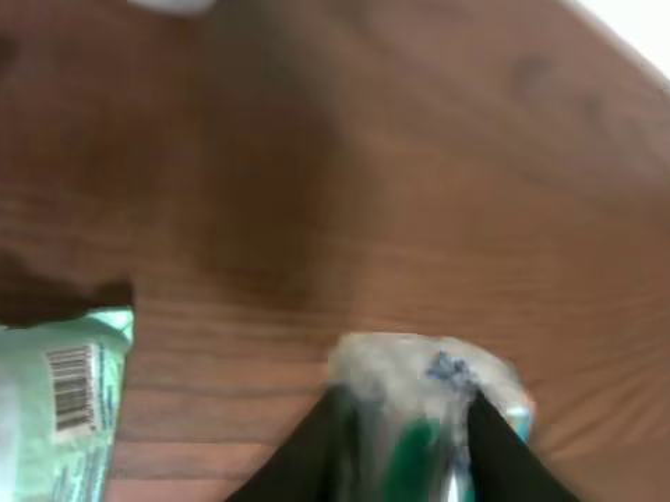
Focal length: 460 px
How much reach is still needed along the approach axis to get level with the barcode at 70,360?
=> 3.6 centimetres
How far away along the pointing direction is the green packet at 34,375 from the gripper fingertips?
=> 2.5 centimetres
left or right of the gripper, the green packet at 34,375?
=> left
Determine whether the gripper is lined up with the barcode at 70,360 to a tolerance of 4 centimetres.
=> no
